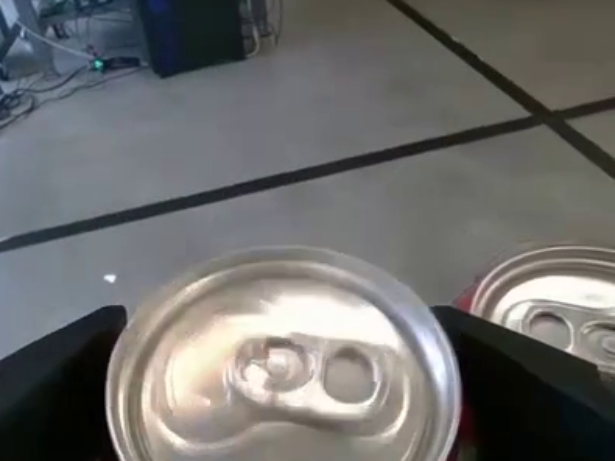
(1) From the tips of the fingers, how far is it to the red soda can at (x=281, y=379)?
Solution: 2.8cm.
